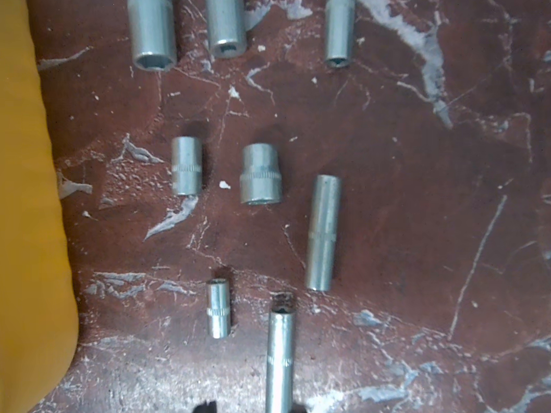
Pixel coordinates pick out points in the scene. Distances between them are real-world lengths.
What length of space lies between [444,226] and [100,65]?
0.584 ft

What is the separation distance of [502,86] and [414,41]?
0.129 ft

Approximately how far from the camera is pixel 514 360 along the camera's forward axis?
0.508ft

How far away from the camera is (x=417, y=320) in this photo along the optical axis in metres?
0.159

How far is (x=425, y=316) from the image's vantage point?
159 mm

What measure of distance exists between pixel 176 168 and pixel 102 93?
0.194 ft

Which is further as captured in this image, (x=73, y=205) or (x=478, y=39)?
(x=73, y=205)

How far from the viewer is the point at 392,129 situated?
15.9cm

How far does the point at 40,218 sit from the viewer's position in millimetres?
152

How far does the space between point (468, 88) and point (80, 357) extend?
22.2 cm

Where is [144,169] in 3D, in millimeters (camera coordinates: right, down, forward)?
(-66, -17, 172)

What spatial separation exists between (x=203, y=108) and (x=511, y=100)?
0.431 feet

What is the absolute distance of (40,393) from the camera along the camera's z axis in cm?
14.1

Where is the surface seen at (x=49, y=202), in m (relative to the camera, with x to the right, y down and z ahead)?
(-0.110, -0.002, 0.162)

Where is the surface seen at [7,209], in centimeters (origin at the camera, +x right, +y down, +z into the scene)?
(-10.7, 0.1, 13.1)

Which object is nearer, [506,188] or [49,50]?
[506,188]

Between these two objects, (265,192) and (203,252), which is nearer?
(265,192)

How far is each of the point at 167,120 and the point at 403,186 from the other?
11.4 centimetres

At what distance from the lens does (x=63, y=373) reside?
16.1cm

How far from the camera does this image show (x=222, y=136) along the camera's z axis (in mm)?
167

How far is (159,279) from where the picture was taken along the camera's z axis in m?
0.172
